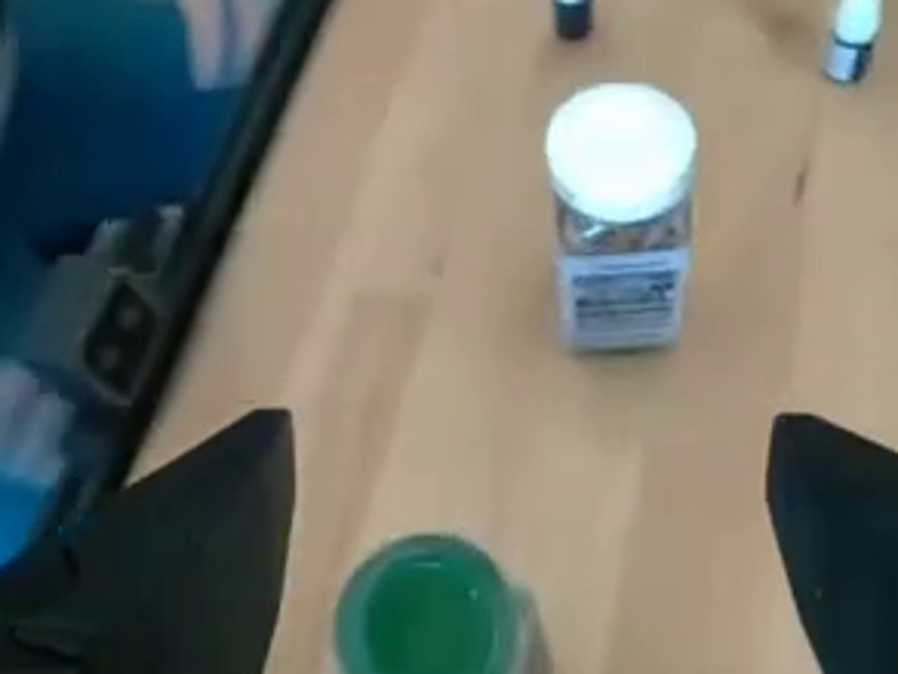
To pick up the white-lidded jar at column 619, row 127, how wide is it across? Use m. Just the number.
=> 0.040
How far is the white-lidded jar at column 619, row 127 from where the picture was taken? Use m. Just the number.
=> 0.304
